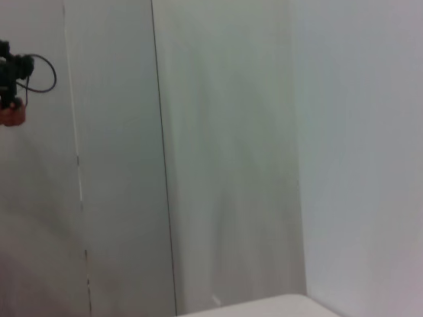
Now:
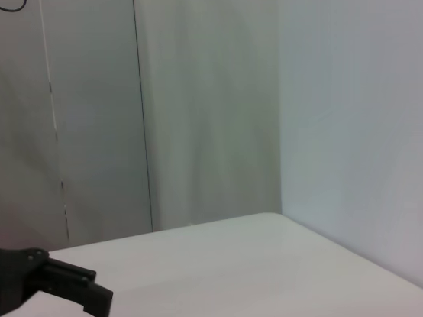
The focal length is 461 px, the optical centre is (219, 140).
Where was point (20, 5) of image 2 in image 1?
[51, 86]
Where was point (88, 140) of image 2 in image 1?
[112, 211]
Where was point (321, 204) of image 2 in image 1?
[346, 286]
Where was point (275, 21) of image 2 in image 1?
[291, 102]
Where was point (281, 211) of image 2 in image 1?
[306, 292]
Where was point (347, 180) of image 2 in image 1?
[370, 263]
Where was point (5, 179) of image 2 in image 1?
[31, 252]
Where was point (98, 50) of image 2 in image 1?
[123, 123]
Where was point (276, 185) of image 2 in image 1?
[300, 263]
